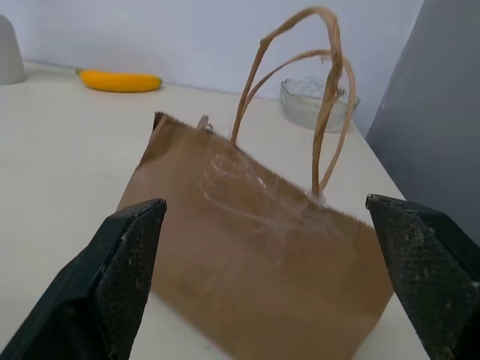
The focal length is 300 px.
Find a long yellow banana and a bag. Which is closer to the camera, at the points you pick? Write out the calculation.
Long yellow banana: at (99, 80), depth ≈ 59.2 cm
Bag: at (277, 275), depth ≈ 19.1 cm
Comparison: 19.1 < 59.2
Closer: bag
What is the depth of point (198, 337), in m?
0.209
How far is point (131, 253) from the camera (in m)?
0.073
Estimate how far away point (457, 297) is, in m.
0.062
